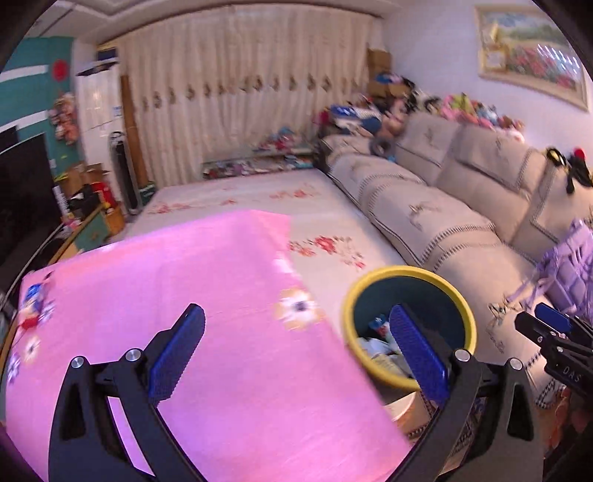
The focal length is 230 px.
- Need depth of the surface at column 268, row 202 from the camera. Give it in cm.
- 176.6 cm.
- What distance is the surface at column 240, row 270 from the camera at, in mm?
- 318 mm.
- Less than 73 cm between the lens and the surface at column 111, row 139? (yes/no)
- No.
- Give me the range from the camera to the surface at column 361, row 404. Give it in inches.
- 6.6 in.
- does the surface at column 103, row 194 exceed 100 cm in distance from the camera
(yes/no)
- Yes.
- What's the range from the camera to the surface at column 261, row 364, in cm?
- 20.8 cm.
